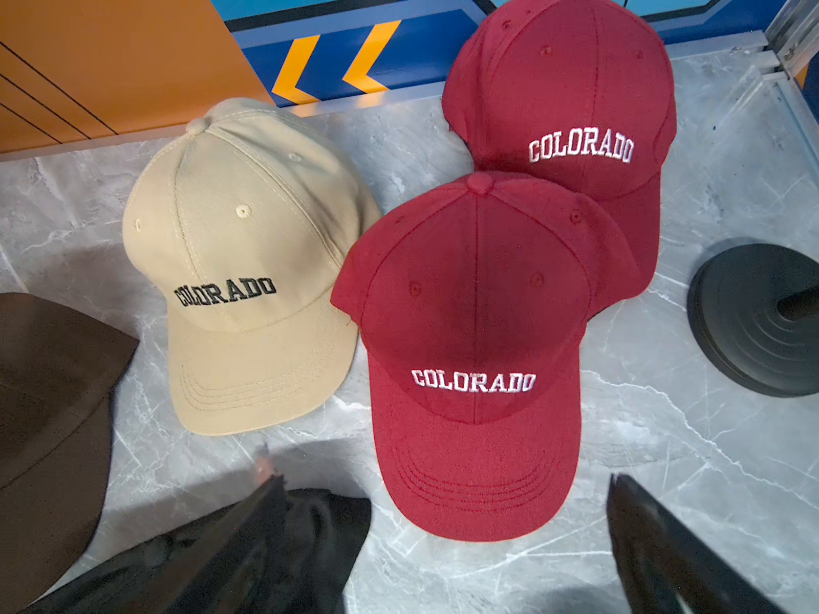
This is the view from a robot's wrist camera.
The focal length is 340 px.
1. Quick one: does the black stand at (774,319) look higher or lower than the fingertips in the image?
higher
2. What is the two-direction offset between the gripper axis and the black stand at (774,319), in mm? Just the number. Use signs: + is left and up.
[-245, -40]
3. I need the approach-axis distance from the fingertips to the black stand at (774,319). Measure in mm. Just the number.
165
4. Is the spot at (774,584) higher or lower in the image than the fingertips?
lower
